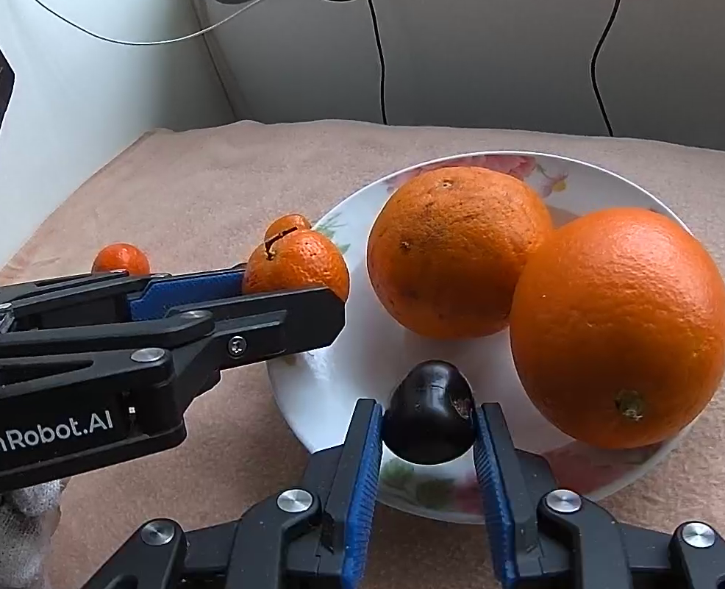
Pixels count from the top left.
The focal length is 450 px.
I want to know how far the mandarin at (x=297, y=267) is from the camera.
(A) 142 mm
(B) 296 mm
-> A
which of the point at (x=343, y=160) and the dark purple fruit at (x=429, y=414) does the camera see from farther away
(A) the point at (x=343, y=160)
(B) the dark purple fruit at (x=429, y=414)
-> A
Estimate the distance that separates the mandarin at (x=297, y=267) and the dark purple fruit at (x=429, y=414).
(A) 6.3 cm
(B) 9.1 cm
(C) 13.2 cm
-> A
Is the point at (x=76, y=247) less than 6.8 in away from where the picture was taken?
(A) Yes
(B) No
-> B
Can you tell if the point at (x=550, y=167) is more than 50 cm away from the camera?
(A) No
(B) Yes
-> A
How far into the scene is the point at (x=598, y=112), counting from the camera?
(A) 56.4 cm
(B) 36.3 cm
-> B
